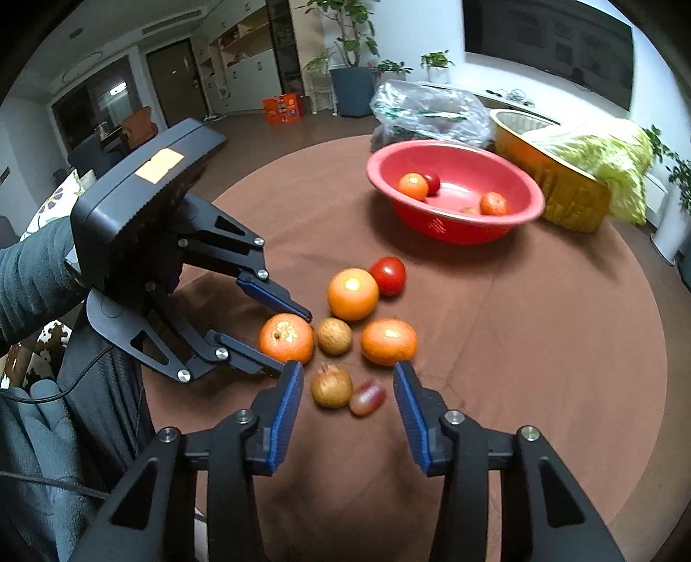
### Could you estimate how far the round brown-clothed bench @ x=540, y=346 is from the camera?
173 millimetres

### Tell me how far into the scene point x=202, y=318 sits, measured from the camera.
223 millimetres

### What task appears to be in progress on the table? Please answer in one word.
Sorting

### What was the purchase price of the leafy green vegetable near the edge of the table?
Cannot be determined from the photo.

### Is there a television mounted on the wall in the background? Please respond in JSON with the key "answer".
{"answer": "yes"}

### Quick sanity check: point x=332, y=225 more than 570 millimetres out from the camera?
no

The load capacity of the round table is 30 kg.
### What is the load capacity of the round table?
The load capacity of the round table is 30 kg.

